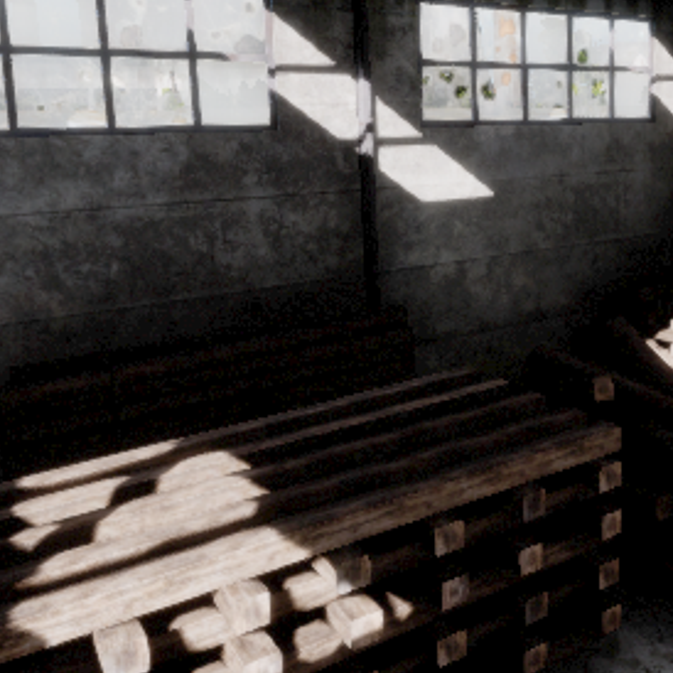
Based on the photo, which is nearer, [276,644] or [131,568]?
[131,568]

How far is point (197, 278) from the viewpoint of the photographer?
11.5 m

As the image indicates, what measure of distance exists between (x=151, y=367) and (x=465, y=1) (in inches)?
300

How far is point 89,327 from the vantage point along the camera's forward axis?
11.1 meters

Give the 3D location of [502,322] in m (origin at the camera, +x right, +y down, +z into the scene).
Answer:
(3.06, -0.29, 13.99)

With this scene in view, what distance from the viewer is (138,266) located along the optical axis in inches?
440

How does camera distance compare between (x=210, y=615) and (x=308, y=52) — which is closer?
(x=210, y=615)

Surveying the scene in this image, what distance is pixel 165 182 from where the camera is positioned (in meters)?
11.1

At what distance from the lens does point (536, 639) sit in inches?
270

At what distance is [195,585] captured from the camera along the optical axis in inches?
219

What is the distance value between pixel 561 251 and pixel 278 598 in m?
10.1

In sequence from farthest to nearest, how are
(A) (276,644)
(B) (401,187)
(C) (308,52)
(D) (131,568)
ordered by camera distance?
(B) (401,187) > (C) (308,52) > (A) (276,644) > (D) (131,568)

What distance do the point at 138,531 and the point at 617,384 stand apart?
19.1 ft

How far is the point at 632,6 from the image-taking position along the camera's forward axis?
1383 centimetres

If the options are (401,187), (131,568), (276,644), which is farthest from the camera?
(401,187)

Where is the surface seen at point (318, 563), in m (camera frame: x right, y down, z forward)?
(-0.06, 1.59, 6.07)

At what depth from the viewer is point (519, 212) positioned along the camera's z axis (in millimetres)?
13664

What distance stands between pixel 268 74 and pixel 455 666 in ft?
26.7

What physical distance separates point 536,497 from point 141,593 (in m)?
2.99

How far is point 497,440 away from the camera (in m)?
6.97

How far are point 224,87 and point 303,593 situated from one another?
173ft

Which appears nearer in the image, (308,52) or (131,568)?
(131,568)

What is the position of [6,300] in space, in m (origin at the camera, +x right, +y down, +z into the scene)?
(-3.92, -0.55, 10.62)
